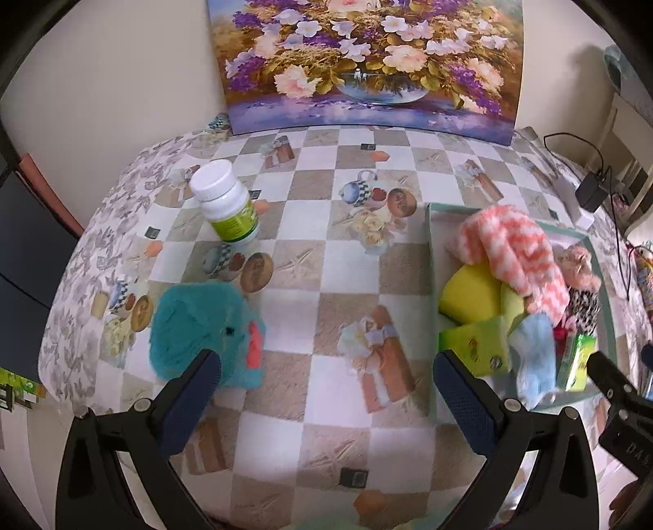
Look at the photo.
between the surface at x=157, y=348 and the surface at x=313, y=263 which is further from camera -> The surface at x=313, y=263
Give the depth of the surface at x=165, y=235 relative to the camera. [m] A rough figure will do. -> About 0.33 m
The surface at x=220, y=300 or the surface at x=179, y=261, farther from camera? -> The surface at x=179, y=261
Length of the straight line joining the surface at x=175, y=266 and the surface at x=313, y=263, in m? A rough figure will do. -> About 0.19 m
